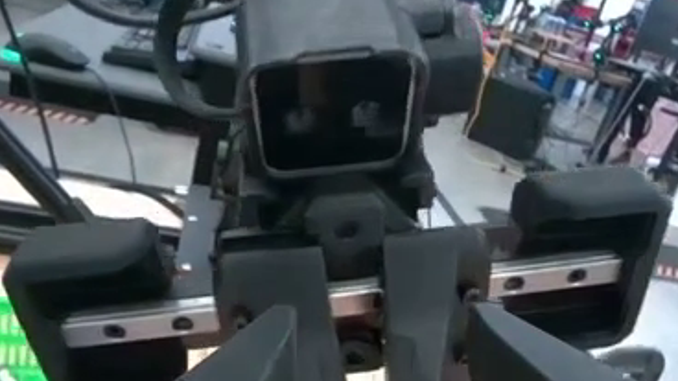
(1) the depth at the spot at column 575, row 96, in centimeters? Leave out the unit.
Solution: 467.1
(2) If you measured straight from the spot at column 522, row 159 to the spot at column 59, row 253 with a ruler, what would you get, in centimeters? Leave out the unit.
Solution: 458.3
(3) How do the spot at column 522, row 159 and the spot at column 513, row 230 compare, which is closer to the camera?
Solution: spot at column 513, row 230
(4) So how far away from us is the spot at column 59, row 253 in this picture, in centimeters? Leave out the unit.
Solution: 16.1
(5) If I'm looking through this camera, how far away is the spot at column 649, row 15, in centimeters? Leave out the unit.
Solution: 414.7
